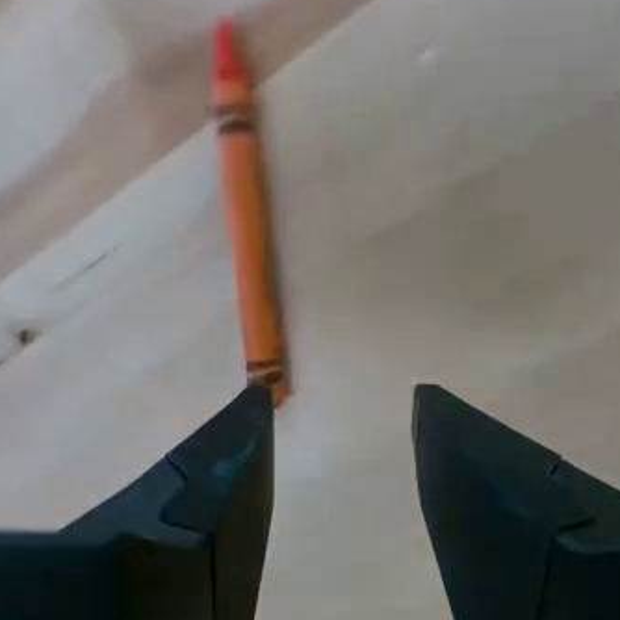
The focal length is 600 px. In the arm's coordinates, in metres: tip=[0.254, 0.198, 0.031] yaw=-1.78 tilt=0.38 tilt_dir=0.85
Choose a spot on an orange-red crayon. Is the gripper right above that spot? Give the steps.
Orange-red crayon: at (247, 212)
Spot straight below the gripper: (388, 367)
Offset right in the picture ~ -0.032 m
Offset up in the picture ~ 0.037 m
Picture right, in the arm's axes = (cos(yaw), sin(yaw)) = (cos(-1.78), sin(-1.78)) = (-0.208, -0.978)
Picture up, in the arm's axes = (-sin(yaw), cos(yaw)) = (0.978, -0.208)
Move = offset right * picture right + offset up * picture up = -0.032 * (-0.208, -0.978) + 0.037 * (0.978, -0.208) = (0.043, 0.024) m
New position = tip + move = (0.254, 0.198) + (0.043, 0.024) = (0.297, 0.222) m
Length of the move = sqrt(0.043**2 + 0.024**2) = 0.049 m
Lined up (within 0.02 m)? 0.049 >= 0.02, so no
